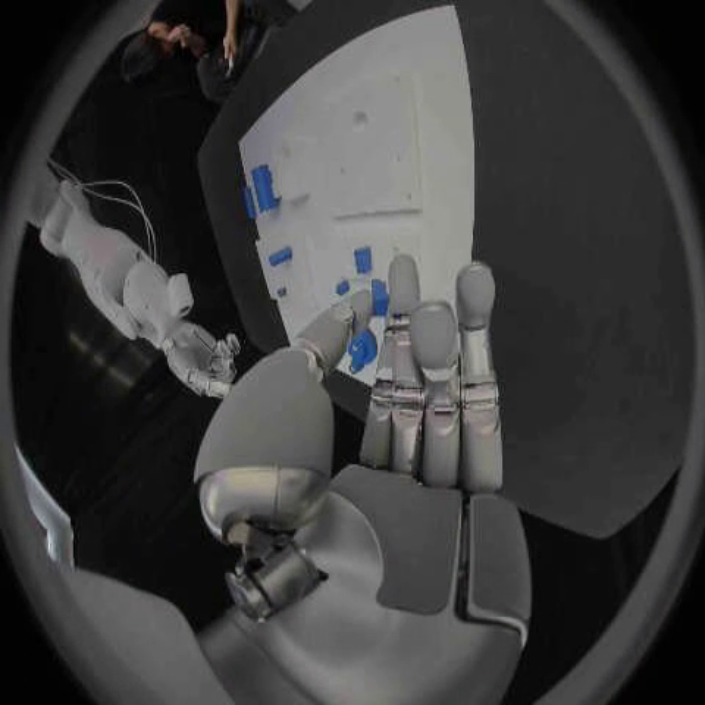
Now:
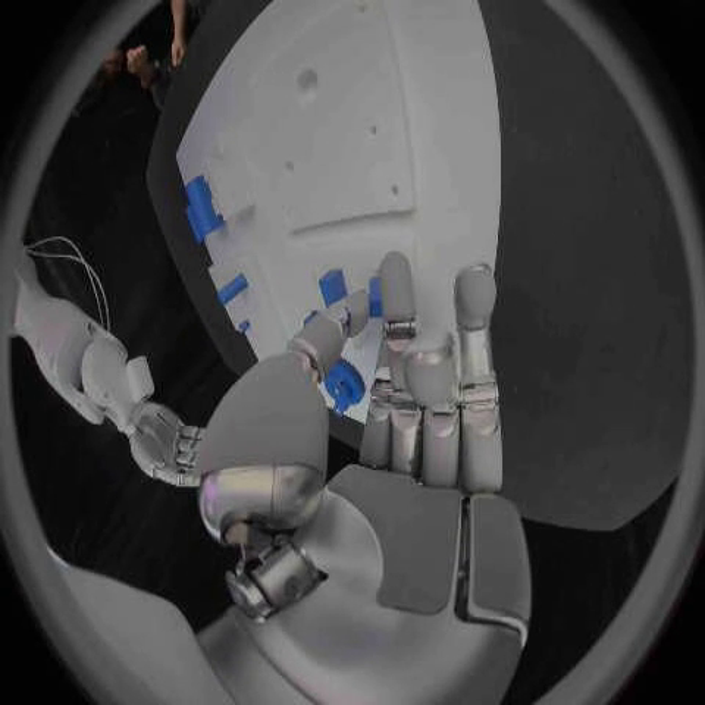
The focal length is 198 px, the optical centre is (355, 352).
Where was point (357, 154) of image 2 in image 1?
[387, 172]
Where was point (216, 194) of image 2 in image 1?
[277, 181]
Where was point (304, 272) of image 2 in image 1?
[342, 248]
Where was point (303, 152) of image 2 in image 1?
[351, 164]
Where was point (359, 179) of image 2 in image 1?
[386, 188]
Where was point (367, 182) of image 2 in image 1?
[392, 190]
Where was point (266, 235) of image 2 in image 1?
[315, 218]
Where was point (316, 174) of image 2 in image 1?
[359, 180]
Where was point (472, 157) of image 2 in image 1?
[456, 179]
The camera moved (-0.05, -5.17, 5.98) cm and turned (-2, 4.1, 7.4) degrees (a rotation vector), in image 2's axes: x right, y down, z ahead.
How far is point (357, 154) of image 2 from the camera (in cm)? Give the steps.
Same point in image 1: (387, 172)
Lens distortion: too large to triangulate
Depth ≈ 9.8 cm
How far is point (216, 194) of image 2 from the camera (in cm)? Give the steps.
Same point in image 1: (277, 181)
Lens distortion: too large to triangulate
Depth ≈ 16.7 cm
